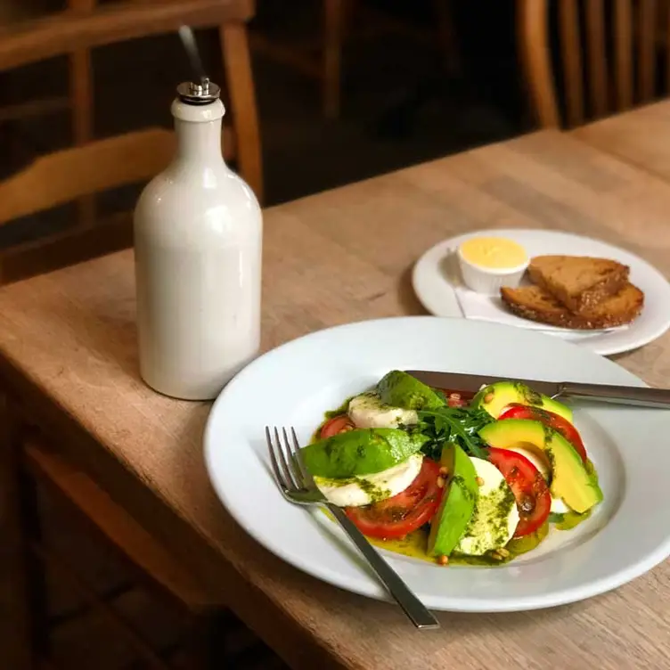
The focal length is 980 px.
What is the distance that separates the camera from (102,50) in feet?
12.6

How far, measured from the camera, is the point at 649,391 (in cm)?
86

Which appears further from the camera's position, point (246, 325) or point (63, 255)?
point (63, 255)

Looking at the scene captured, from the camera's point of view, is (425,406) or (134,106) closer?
(425,406)

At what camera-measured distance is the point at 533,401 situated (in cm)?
81

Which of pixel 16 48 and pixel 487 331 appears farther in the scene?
pixel 16 48

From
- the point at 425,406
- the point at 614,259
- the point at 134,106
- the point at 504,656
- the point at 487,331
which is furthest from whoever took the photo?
the point at 134,106

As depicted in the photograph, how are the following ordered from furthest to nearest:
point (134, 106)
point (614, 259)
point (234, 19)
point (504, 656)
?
1. point (134, 106)
2. point (234, 19)
3. point (614, 259)
4. point (504, 656)

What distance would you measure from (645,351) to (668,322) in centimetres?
5

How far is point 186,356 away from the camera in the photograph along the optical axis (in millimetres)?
854

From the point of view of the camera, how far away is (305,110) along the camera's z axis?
140 inches

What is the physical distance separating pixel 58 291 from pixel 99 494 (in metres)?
0.29

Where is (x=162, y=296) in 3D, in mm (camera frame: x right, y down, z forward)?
(-146, -33, 829)

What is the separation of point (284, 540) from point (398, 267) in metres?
0.49

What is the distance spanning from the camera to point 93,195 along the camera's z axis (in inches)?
108

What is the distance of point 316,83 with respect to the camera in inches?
147

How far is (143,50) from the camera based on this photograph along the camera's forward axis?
390 centimetres

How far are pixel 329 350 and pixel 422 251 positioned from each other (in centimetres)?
28

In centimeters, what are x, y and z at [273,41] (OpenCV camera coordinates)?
(-24, -116, 386)

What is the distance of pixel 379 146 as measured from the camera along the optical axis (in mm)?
3311

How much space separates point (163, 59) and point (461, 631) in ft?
11.5

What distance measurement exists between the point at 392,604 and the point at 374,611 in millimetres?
13

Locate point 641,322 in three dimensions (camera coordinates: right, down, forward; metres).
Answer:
(0.32, -0.01, 1.02)
